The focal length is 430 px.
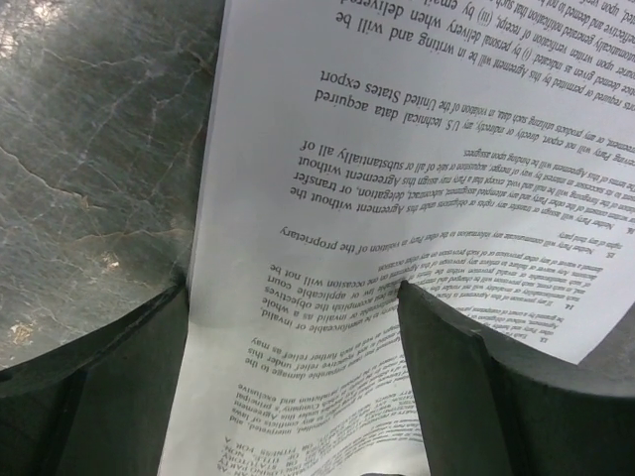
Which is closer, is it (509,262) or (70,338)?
(70,338)

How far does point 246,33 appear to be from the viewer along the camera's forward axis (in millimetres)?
104

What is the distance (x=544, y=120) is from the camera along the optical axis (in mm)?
140

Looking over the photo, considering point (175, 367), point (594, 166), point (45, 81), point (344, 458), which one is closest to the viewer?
point (45, 81)

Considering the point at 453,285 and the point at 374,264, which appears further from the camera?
the point at 453,285

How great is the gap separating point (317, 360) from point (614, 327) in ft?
0.569

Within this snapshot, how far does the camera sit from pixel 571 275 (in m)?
0.192

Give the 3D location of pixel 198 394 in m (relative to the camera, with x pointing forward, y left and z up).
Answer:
(0.162, 0.046, -0.060)

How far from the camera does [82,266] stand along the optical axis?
0.130m

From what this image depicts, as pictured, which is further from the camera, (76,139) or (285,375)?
(285,375)

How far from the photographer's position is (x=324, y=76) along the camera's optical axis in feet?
0.365

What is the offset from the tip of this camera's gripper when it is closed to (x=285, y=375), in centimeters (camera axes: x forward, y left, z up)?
(1.4, 0.4, -3.3)

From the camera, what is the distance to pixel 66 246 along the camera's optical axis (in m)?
0.125

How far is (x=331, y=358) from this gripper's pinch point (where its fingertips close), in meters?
0.035

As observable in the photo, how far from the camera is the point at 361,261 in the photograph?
14.5 centimetres

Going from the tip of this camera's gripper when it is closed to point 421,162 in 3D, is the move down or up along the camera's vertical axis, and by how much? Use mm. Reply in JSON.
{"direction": "up", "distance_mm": 42}

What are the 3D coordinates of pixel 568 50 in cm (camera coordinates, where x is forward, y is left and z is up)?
(12.8, -7.3, 5.5)

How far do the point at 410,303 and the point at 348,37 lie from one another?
3.08 inches

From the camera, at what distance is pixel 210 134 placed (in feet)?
0.382

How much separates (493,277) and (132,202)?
14.1cm

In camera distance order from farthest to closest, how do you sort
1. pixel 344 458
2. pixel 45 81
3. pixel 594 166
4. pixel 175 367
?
pixel 344 458 > pixel 594 166 > pixel 175 367 > pixel 45 81

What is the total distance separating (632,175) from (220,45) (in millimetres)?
157

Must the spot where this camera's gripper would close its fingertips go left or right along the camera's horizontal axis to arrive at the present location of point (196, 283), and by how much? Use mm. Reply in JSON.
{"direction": "left", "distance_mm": 31}

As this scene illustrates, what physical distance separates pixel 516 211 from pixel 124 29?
14.0cm

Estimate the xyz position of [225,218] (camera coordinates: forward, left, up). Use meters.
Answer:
(0.129, 0.028, 0.006)

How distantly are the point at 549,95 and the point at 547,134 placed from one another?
0.045 ft

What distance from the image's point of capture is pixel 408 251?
15.2 cm
